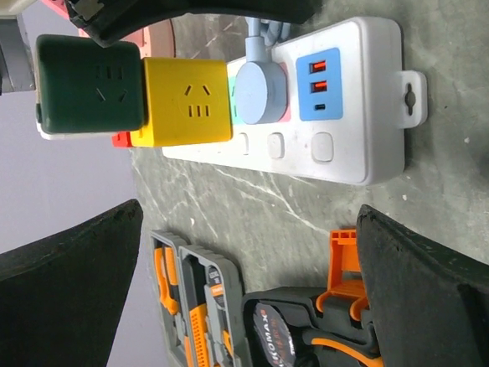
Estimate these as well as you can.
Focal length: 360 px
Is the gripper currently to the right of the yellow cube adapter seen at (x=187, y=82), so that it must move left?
Yes

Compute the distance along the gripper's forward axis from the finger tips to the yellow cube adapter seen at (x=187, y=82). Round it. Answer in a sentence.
Moving straight along its axis, the tool tip reaches the level of the yellow cube adapter seen at (x=187, y=82) after 0.11 meters.

